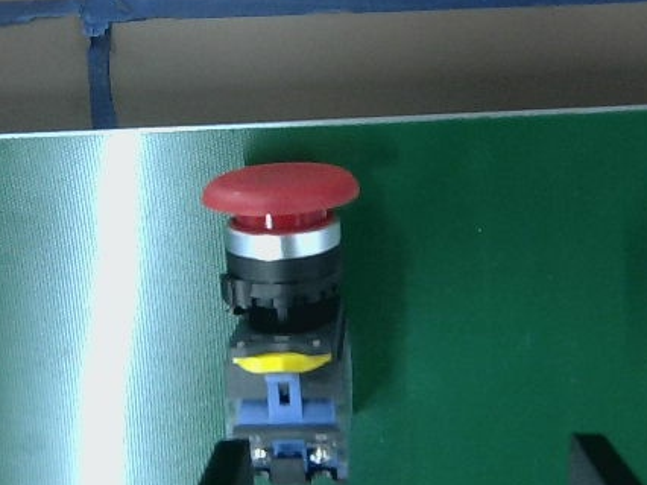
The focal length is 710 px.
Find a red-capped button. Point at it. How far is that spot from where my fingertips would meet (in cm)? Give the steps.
Where the fingertips would meet: at (407, 466), depth ~ 16.0 cm
Red-capped button: at (280, 196), depth ~ 17.5 cm
Forward = object depth - fingertip depth = 17.5 - 16.0 = 1.5 cm
Right of the fingertips ~ -3.0 cm
Down from the fingertips ~ -6.1 cm
Distance = sqrt(forward**2 + right**2 + down**2) = sqrt(1.5**2 + (-3.0)**2 + (-6.1)**2) = 7.0 cm
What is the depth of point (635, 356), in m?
0.202
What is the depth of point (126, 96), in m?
0.270
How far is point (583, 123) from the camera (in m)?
0.194
